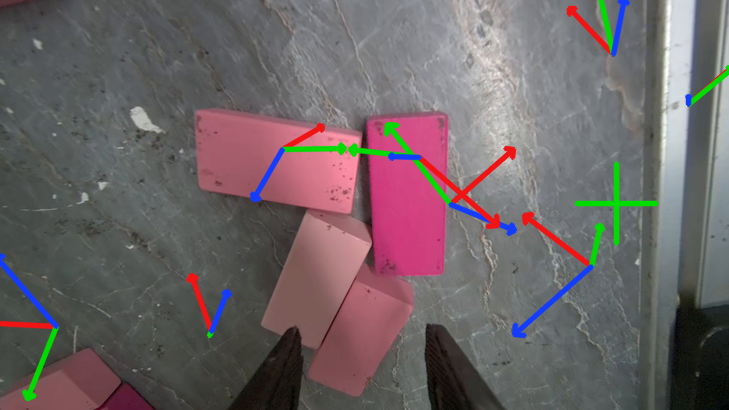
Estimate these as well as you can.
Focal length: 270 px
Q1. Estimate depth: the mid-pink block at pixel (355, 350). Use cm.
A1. 13.0

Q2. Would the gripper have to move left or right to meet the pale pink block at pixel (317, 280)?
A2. left

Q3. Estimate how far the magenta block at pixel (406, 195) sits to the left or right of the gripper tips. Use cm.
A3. right 1.6

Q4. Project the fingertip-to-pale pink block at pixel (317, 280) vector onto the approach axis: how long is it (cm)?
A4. 2.8

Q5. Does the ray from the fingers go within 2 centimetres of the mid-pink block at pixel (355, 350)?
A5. No

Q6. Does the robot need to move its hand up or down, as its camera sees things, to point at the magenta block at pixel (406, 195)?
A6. up

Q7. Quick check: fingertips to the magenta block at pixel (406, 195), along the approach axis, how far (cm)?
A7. 2.8

